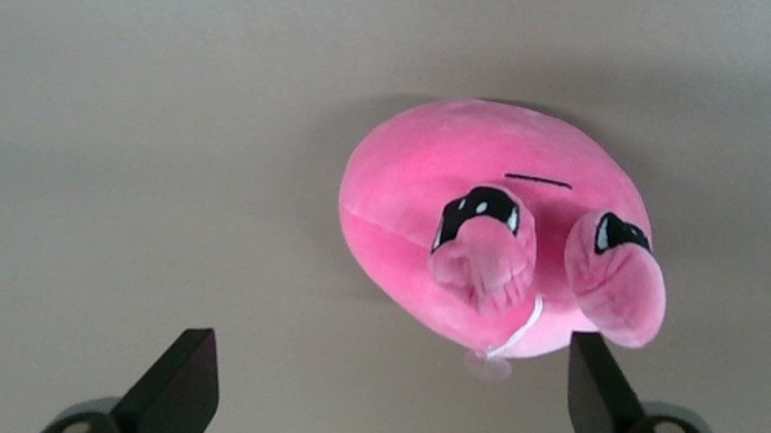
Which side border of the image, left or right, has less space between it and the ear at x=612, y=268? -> right
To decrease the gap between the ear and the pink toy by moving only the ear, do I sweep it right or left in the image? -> left
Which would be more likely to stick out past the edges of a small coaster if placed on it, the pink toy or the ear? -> the pink toy
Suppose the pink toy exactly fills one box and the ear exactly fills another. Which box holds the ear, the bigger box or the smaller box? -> the smaller box
